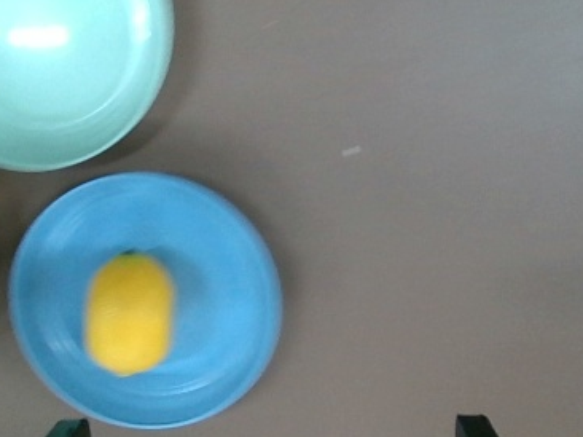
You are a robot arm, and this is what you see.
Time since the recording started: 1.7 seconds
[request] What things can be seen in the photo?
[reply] A blue plate with a yellow lemon-like object on it, part of a pale green dish, a grey surface, and dark gripper tips at the bottom edge.
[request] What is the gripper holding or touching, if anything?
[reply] Nothing that can be seen.
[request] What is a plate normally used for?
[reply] Serving or holding food.
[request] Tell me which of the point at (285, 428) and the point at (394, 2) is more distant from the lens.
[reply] point at (285, 428)
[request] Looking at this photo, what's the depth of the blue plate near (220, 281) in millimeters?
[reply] 471
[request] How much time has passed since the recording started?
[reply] 1.7 seconds have passed since the recording started.
